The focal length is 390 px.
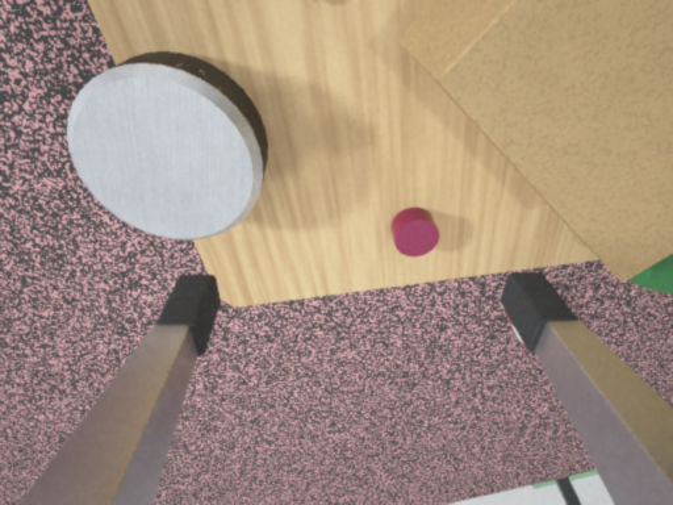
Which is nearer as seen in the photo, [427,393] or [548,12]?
[548,12]

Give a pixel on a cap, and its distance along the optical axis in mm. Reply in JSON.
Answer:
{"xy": [414, 232], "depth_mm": 226}

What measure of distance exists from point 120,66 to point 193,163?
45mm

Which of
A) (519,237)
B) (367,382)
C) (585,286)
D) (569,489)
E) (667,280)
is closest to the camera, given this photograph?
(667,280)

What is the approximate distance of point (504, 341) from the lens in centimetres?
31.3

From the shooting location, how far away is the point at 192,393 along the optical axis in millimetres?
337

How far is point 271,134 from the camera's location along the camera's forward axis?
20.3 cm

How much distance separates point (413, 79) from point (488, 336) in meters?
0.209

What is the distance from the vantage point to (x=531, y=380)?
34.8cm

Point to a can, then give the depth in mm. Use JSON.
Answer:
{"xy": [170, 145], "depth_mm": 168}

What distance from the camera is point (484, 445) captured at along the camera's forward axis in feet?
1.366

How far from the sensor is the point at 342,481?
0.455 metres

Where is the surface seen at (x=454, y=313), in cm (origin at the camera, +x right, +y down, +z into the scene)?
(8.8, 4.6, 29.1)

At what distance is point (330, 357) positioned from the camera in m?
0.315

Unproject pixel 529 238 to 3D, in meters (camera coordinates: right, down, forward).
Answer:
(0.125, -0.009, 0.252)

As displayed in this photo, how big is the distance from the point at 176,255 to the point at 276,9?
153mm

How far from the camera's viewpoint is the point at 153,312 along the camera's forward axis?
10.88 inches

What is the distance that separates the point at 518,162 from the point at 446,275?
0.138 m

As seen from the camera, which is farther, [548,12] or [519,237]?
[519,237]
